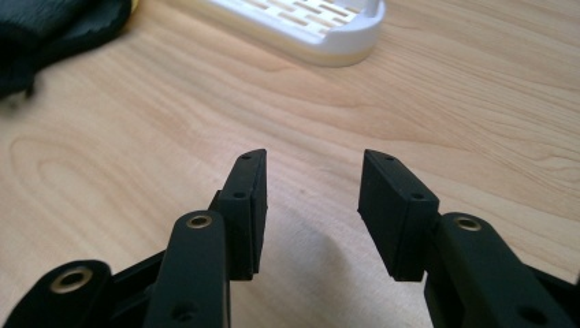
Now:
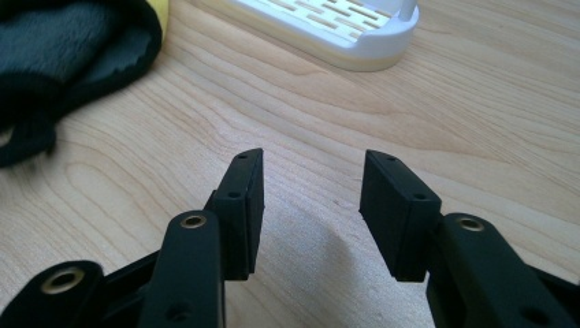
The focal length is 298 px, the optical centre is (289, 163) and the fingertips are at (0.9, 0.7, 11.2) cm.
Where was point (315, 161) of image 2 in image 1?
[284, 154]
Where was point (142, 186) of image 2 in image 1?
[114, 181]
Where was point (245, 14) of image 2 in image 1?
[219, 13]
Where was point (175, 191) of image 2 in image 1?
[147, 186]
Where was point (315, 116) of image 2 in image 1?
[285, 111]
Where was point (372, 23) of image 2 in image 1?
[342, 20]
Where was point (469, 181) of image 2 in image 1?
[431, 168]
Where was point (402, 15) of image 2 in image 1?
[369, 11]
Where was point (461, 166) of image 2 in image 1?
[424, 154]
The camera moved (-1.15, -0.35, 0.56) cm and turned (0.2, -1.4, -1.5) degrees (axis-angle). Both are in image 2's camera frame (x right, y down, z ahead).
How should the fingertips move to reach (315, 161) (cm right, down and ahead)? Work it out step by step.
Same point in image 1: (284, 154)
Lens distortion: small
With the camera's turn undone = (284, 154) rotated by (-0.2, 1.4, 1.5) degrees = (292, 155)
Parallax in x = 292 - 315 = -23 px
Pixels from centre = 292 - 289 = 3 px
Depth = (focal length · move right - pixels from centre · move ahead) / parallax = (298 · (-1.15) - 3 · 0.56) / (-23) = (-342.7 - 1.68) / (-23) = -344.38 / (-23) = 15.0 cm
Right of the camera = (x - centre x) · depth / focal length = (315 - 289) · 15.0 / 298 = 1.3 cm
Down from the camera = (y - centre y) · depth / focal length = (161 - 163) · 15.0 / 298 = -0.1 cm
From the fingertips = (right, down, depth) - fingertips = (1.3, -0.1, 15.0) - (0.9, 0.7, 11.2) = (0.4, -0.8, 3.8) cm
Between the fingers? no
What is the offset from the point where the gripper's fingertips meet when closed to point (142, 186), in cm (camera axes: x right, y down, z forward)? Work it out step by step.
Same point in image 1: (114, 181)
Lens distortion: small
With the camera's turn undone = (114, 181) rotated by (-0.2, 1.4, 1.5) degrees = (123, 177)
Parallax in x = 123 - 142 = -19 px
Pixels from centre = 123 - 289 = -166 px
Depth = (focal length · move right - pixels from centre · move ahead) / parallax = (298 · (-1.15) - (-166) · 0.56) / (-19) = (-342.7 - (-92.96)) / (-19) = -249.74 / (-19) = 13.1 cm
Right of the camera = (x - centre x) · depth / focal length = (142 - 289) · 13.1 / 298 = -6.5 cm
Down from the camera = (y - centre y) · depth / focal length = (186 - 163) · 13.1 / 298 = 1.0 cm
From the fingertips = (right, down, depth) - fingertips = (-6.5, 1.0, 13.1) - (0.9, 0.7, 11.2) = (-7.4, 0.3, 1.9) cm
Between the fingers? no
